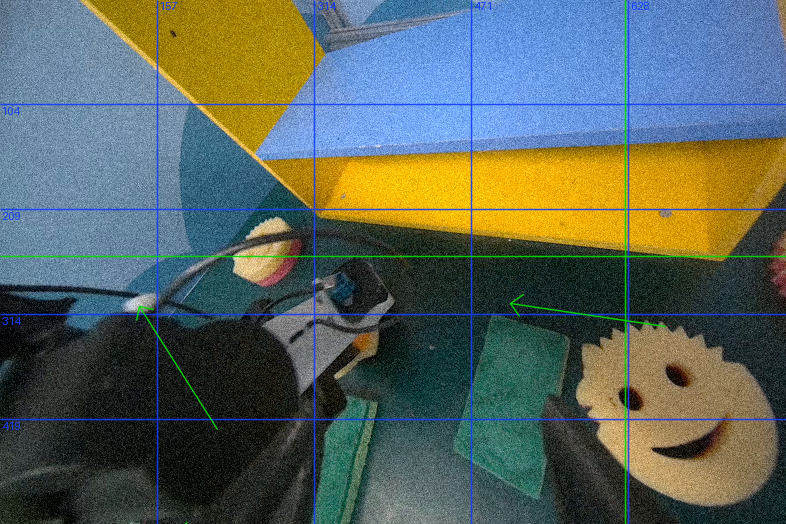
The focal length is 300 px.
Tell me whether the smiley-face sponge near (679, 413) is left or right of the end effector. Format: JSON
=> {"value": "right"}
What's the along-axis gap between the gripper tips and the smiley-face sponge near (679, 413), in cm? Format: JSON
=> {"value_cm": 6.2}
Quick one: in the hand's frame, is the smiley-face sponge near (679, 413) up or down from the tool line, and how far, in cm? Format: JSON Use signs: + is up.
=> {"up_cm": -9.2}
